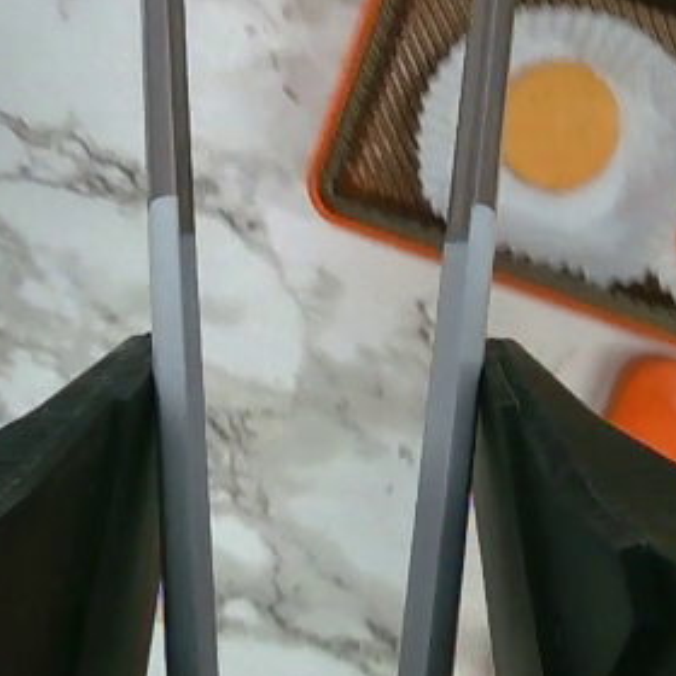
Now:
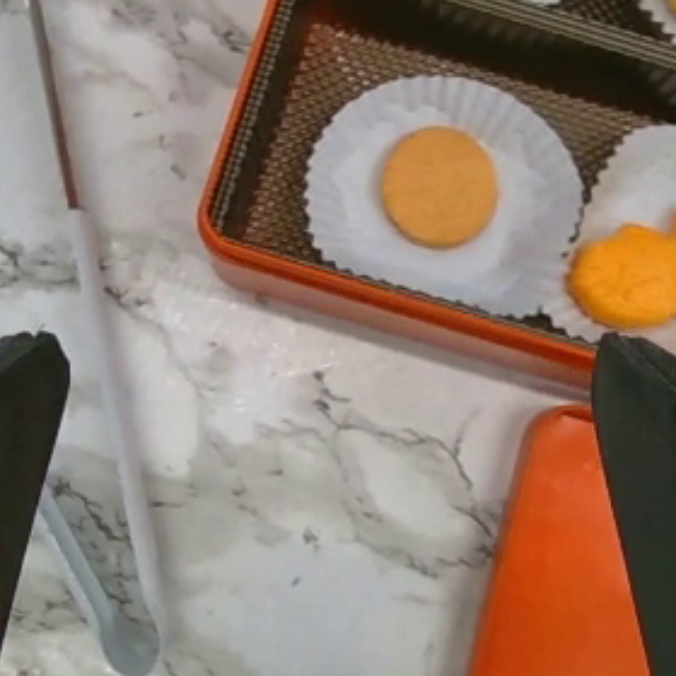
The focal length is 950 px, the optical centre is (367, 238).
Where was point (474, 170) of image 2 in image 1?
[596, 110]
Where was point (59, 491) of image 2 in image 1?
hidden
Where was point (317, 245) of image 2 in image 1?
[426, 195]
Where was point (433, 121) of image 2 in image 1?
[557, 54]
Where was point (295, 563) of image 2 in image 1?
[390, 473]
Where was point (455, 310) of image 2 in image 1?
[558, 291]
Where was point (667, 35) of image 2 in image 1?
out of view
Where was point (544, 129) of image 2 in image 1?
out of view
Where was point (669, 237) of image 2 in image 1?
out of view
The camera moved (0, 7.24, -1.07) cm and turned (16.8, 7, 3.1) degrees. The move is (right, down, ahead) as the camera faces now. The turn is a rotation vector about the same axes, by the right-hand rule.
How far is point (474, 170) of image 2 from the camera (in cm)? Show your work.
Same point in image 1: (596, 110)
Lens distortion: small
Without the rotation = (596, 110) rotated by (-16.8, -7, -3.1) degrees = (476, 382)
Shift in y = 382 − 170 = 212 px
Pixels from centre = 382 − 238 = 144 px
Depth = (focal length × move down − pixels from centre × move ahead) / shift = (950 × 7.24 − 144 × (-1.07)) / 212 = (6878 − (-154.08)) / 212 = 7032.08 / 212 = 33.2 cm
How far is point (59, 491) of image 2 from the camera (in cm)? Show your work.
Same point in image 1: hidden, so can't triangulate
Estimated depth ≈ 31.0 cm
